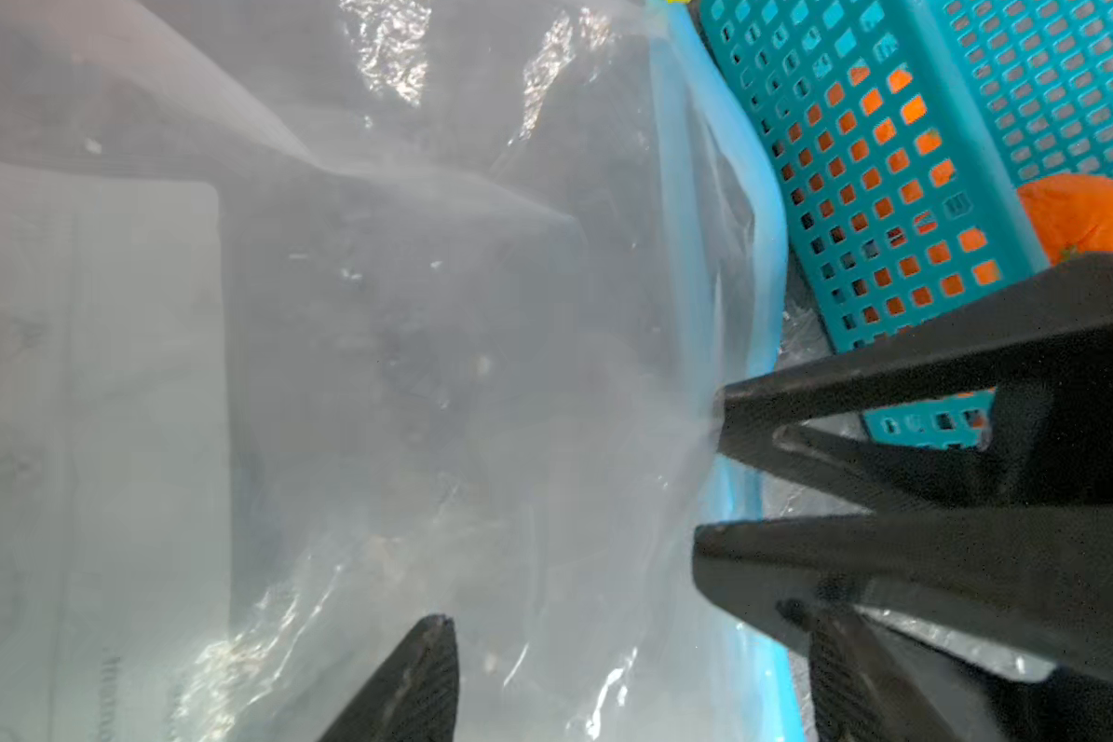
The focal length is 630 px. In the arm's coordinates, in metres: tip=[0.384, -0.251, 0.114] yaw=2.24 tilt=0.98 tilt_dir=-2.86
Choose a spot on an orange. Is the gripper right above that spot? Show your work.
Orange: at (1088, 214)
Spot straight below the gripper: (470, 628)
Gap right in the picture ≈ 0.249 m
Gap up in the picture ≈ 0.154 m
Picture right, in the arm's axes = (cos(yaw), sin(yaw)) = (cos(2.24), sin(2.24)) = (-0.620, 0.784)
Picture up, in the arm's axes = (-sin(yaw), cos(yaw)) = (-0.784, -0.620)
Move = gap right * picture right + gap up * picture up = 0.249 * (-0.620, 0.784) + 0.154 * (-0.784, -0.620) = (-0.275, 0.100) m
New position = tip + move = (0.384, -0.251) + (-0.275, 0.100) = (0.109, -0.151) m
Length of the move = sqrt((-0.275)^2 + 0.100^2) = 0.293 m
Lined up (within 0.02 m)? 0.293 >= 0.02, so no
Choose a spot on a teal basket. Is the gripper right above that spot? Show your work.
Teal basket: at (914, 28)
Spot straight below the gripper: (470, 628)
Gap right in the picture ≈ 0.087 m
Gap up in the picture ≈ 0.149 m
Picture right, in the arm's axes = (cos(yaw), sin(yaw)) = (cos(2.24), sin(2.24)) = (-0.620, 0.784)
Picture up, in the arm's axes = (-sin(yaw), cos(yaw)) = (-0.784, -0.620)
Move = gap right * picture right + gap up * picture up = 0.087 * (-0.620, 0.784) + 0.149 * (-0.784, -0.620) = (-0.171, -0.024) m
New position = tip + move = (0.384, -0.251) + (-0.171, -0.024) = (0.213, -0.275) m
Length of the move = sqrt((-0.171)^2 + (-0.024)^2) = 0.173 m
Lined up (within 0.02 m)? 0.173 >= 0.02, so no
